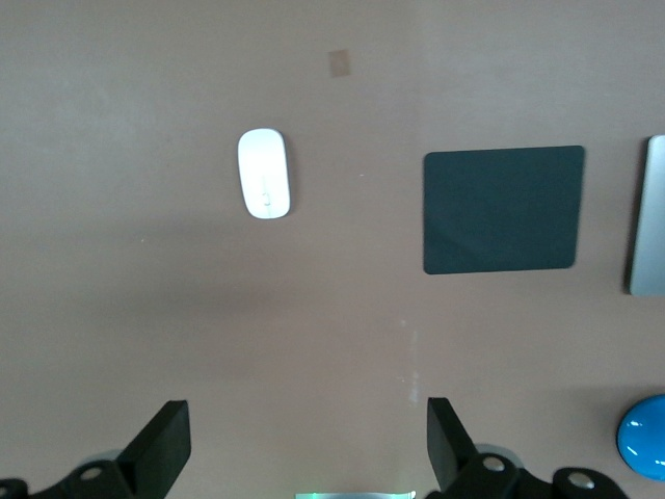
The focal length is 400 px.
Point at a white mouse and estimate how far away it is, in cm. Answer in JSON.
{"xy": [262, 151], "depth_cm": 51.0}
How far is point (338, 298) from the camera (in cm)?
56.6
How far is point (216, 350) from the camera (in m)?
0.590
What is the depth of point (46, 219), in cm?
54.2
